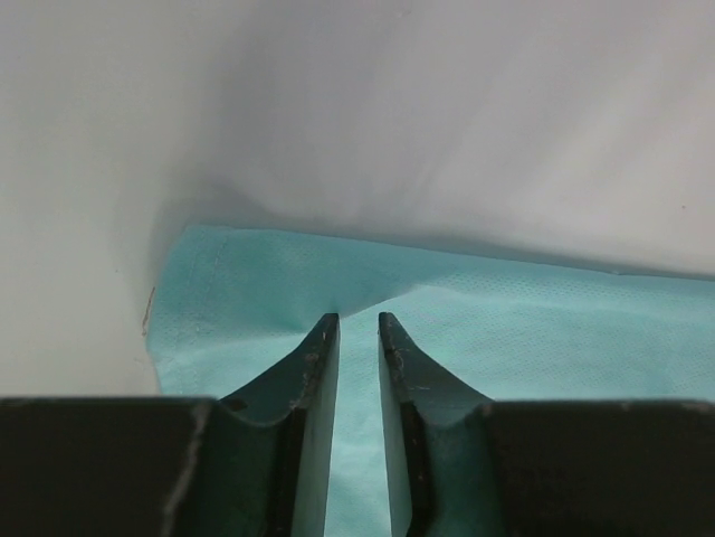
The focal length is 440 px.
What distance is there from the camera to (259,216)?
15.2cm

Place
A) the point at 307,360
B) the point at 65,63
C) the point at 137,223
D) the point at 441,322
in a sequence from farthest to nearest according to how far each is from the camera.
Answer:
1. the point at 441,322
2. the point at 137,223
3. the point at 65,63
4. the point at 307,360

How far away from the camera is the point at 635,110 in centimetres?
13.3

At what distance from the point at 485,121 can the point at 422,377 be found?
0.281 feet

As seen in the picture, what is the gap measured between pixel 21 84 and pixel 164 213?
5.3cm

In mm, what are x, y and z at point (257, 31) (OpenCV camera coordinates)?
(-28, -66, 123)

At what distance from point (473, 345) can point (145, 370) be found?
0.140m

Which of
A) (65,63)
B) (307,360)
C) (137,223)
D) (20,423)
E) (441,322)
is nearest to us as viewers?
(20,423)

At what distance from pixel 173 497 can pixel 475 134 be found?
13.1 cm

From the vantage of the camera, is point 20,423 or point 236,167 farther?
point 236,167

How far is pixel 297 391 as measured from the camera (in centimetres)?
8.2

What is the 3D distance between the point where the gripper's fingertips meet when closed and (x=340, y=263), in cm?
2.1

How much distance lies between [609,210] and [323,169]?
9.9 cm

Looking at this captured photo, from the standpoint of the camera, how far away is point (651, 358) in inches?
7.14

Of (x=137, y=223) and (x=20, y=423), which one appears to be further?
(x=137, y=223)

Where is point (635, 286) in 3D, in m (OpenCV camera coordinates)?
(0.106, 0.008, 0.164)

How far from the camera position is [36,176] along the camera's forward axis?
0.145m

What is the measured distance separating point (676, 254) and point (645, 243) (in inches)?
0.55

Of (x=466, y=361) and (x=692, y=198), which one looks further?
(x=466, y=361)

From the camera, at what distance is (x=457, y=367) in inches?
7.28

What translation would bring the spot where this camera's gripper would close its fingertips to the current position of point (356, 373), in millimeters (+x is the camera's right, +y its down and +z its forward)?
(2, 28, 37)

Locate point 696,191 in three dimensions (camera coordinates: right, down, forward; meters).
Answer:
(0.114, -0.025, 0.146)

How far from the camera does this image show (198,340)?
178mm

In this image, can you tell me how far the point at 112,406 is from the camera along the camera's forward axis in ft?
0.114

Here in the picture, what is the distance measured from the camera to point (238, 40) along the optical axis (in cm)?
12.5

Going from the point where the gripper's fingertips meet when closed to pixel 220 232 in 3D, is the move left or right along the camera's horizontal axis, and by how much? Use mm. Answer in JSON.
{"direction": "left", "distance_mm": 46}

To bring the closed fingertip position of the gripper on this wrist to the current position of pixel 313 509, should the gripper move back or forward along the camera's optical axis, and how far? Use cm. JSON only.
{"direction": "back", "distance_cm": 7.9}
